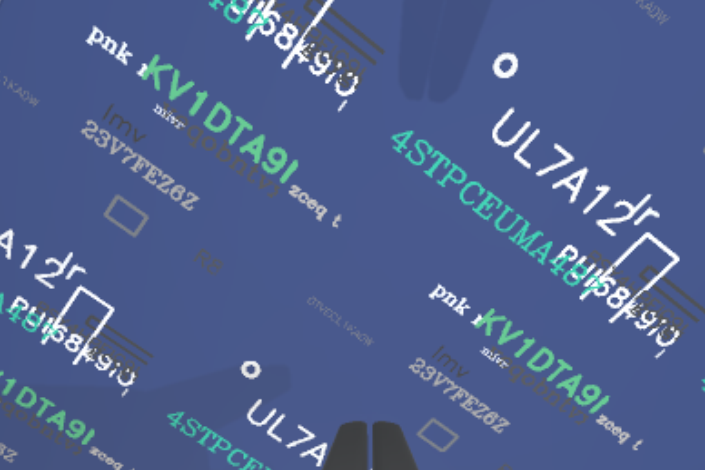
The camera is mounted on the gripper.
Question: What direction, left or right, puts the gripper in line with the spot at pixel (631, 343)?
Answer: Right

Question: Where is the book vertically relative to where my hand is pointing, in the wrist camera image?
Answer: 2.0 centimeters up

Question: How deep is the book relative to the fingertips, in the gripper's pointing direction?
Answer: 2.8 centimeters

Question: How far ahead of the fingertips is the spot at pixel (631, 343), measured along the gripper's pointing direction?
Answer: 2.5 centimeters

Question: Find the left/right offset of the book relative to the tips of the gripper.
Answer: 0.5 centimeters to the right

